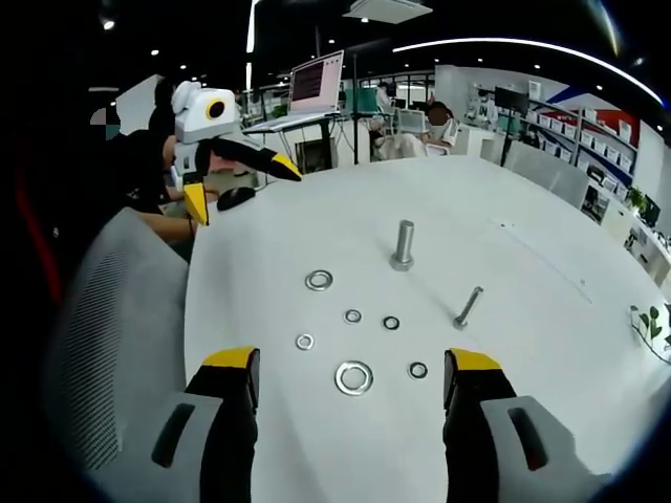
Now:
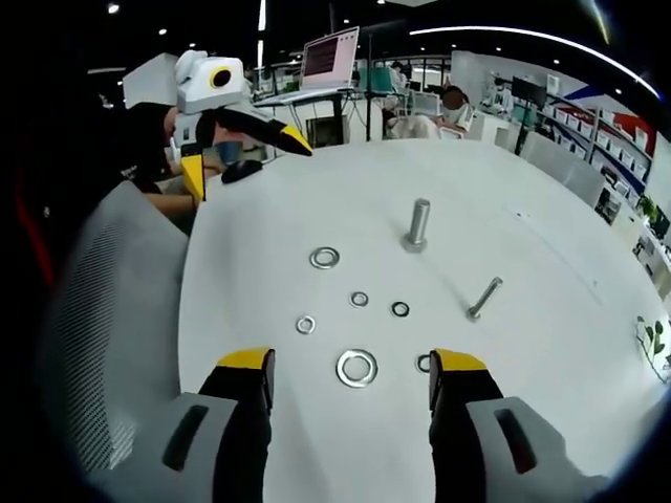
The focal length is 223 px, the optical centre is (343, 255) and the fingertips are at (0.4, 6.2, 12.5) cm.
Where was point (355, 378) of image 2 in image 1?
[352, 387]
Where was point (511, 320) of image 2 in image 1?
[497, 325]
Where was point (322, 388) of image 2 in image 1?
[321, 398]
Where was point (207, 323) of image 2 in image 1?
[210, 344]
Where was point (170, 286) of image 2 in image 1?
[172, 312]
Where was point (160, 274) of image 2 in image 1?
[163, 300]
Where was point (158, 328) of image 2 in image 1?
[164, 351]
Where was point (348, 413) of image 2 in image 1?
[348, 419]
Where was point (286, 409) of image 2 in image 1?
[280, 420]
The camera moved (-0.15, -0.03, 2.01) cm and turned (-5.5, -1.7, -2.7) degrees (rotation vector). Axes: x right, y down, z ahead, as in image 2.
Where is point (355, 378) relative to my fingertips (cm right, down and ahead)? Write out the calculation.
Same point in image 1: (352, 387)
Lens distortion: too large to triangulate
Estimated depth ≈ 16.4 cm
Right of the camera ≈ 0.9 cm
Down from the camera ≈ 10.2 cm
Offset = (right, down, depth) - fingertips = (0.9, 10.2, 16.4) - (0.4, 6.2, 12.5) = (0.5, 4.0, 3.9) cm
Would the fingertips close on that exact spot? no
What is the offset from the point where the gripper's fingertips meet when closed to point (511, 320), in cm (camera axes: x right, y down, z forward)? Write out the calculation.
Same point in image 1: (497, 325)
Lens distortion: too large to triangulate
Estimated depth ≈ 18.7 cm
Right of the camera ≈ 18.5 cm
Down from the camera ≈ 7.2 cm
Offset = (right, down, depth) - fingertips = (18.5, 7.2, 18.7) - (0.4, 6.2, 12.5) = (18.1, 1.0, 6.2) cm
Would the fingertips close on that exact spot? no
